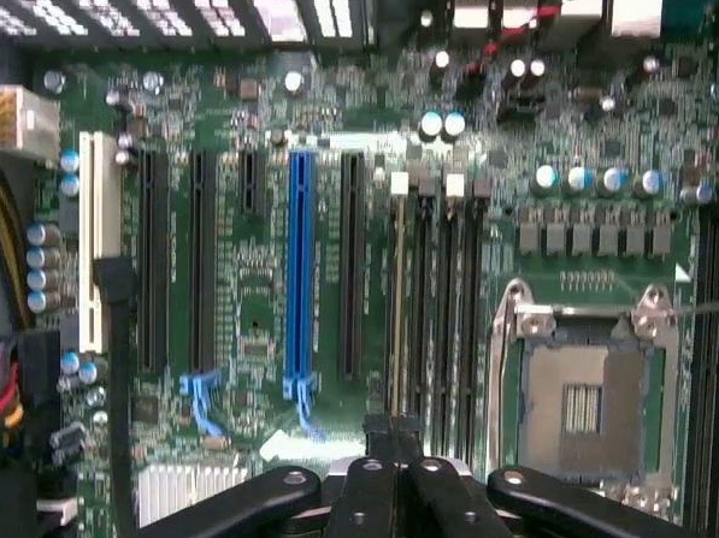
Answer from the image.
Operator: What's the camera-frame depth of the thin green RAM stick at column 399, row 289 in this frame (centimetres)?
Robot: 18.8 centimetres.
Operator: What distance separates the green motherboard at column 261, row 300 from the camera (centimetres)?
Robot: 19.7 centimetres.
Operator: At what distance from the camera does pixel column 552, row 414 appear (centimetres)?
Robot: 19.0 centimetres.
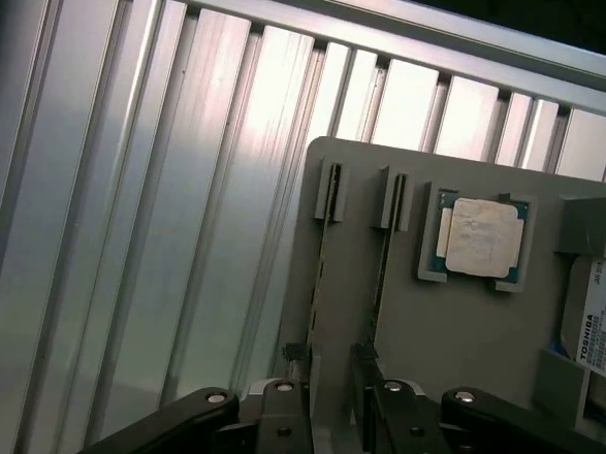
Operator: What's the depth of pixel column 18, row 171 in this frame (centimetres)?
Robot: 24.7 centimetres.
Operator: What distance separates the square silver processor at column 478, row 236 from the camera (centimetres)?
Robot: 23.2 centimetres.
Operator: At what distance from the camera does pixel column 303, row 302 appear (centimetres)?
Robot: 24.4 centimetres.
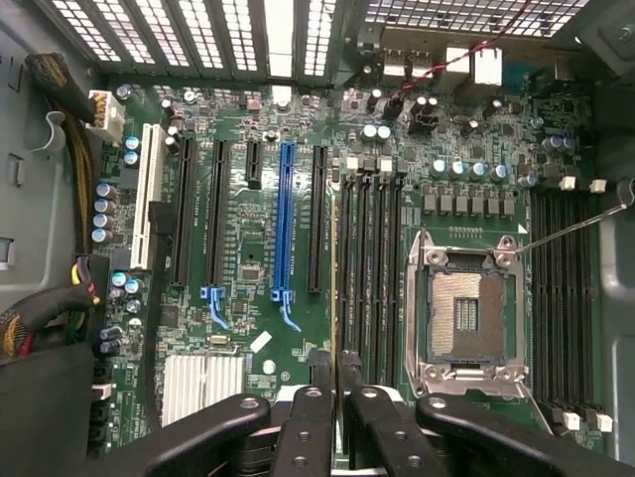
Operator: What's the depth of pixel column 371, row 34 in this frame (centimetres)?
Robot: 22.9 centimetres.
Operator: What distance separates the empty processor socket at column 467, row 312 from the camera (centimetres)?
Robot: 24.4 centimetres.
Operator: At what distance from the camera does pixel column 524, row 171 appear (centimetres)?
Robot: 25.7 centimetres.
